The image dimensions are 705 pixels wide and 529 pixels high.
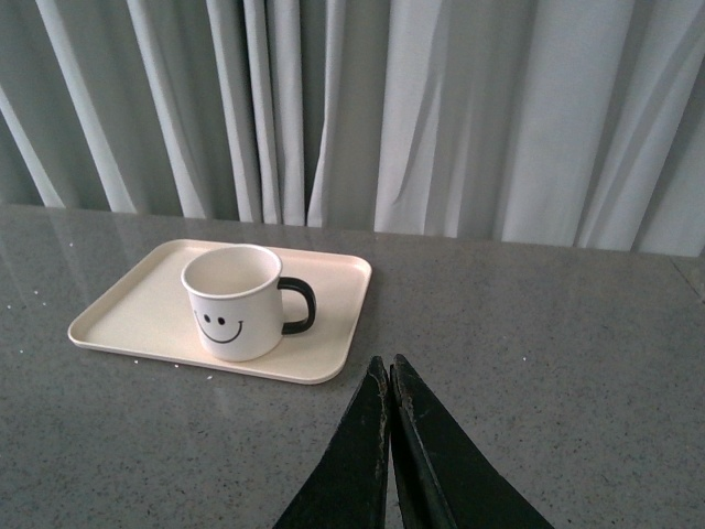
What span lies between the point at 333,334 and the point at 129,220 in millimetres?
457

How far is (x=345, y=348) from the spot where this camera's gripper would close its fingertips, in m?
0.352

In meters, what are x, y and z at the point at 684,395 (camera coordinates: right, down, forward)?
(0.307, 0.116, 0.401)

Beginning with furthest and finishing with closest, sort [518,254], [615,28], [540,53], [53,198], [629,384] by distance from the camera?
[53,198] > [518,254] > [540,53] > [615,28] > [629,384]

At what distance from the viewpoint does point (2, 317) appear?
1.654ft

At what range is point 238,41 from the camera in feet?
1.846

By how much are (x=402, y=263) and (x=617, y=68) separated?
33.5cm

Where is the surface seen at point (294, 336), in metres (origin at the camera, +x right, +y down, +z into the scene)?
(-0.063, 0.072, 0.475)

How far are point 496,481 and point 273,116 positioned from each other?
61.2 cm

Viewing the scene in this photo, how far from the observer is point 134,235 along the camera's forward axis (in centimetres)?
68.4

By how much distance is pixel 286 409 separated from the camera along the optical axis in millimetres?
392

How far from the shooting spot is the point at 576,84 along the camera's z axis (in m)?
0.497

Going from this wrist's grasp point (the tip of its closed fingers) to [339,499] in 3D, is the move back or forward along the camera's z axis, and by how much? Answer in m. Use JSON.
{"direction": "back", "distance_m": 0.041}

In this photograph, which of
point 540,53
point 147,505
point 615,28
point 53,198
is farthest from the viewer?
point 53,198

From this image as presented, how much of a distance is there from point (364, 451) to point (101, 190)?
83.7 centimetres

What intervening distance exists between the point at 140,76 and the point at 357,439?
715 mm

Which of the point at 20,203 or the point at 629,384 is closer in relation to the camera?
the point at 629,384

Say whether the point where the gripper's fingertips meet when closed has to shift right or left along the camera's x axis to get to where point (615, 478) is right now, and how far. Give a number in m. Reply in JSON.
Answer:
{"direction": "right", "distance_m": 0.192}

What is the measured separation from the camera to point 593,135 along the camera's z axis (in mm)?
522

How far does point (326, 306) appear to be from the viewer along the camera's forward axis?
0.519m

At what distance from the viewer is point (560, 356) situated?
44.6 centimetres

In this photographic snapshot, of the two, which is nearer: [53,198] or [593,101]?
[593,101]

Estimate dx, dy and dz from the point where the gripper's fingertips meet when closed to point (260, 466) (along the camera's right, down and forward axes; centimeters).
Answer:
(-8.1, 13.2, 24.3)

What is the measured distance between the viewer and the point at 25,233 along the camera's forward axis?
69.2cm

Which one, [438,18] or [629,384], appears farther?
[438,18]

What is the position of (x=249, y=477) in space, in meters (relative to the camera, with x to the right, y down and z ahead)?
(-0.079, 0.160, 0.335)

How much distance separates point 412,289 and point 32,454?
40.9cm
